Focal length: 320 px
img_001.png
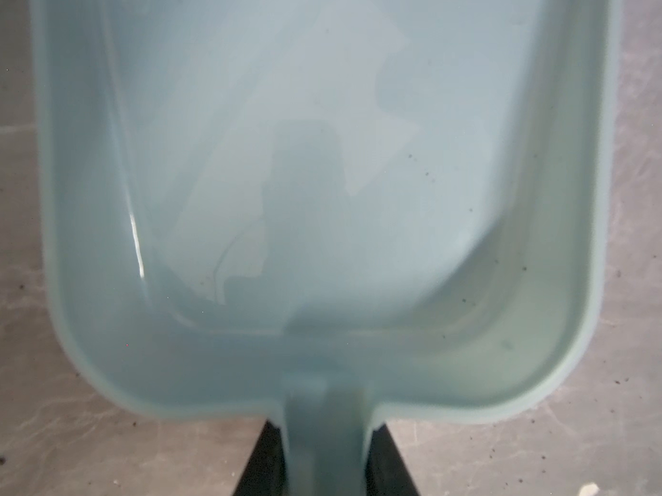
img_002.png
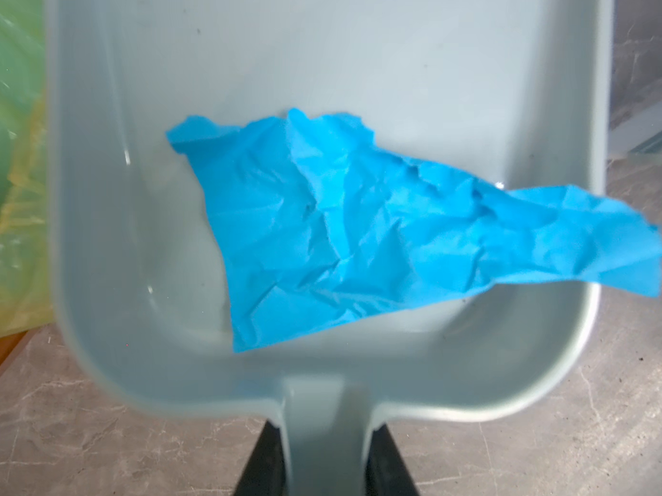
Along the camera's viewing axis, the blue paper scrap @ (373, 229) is 3 in out.
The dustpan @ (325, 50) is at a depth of 3 in.
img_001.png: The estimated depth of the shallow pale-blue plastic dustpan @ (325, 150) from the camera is 4 in.
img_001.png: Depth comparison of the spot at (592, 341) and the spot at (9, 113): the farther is the spot at (592, 341).
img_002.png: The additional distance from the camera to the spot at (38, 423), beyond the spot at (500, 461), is 6 in.
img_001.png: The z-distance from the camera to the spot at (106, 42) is 3 in.
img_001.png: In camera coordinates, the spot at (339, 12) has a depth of 3 in.
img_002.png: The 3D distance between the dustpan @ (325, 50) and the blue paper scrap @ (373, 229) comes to 2 in.
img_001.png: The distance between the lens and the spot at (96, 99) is 3 in.
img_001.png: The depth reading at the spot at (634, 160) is 4 in.
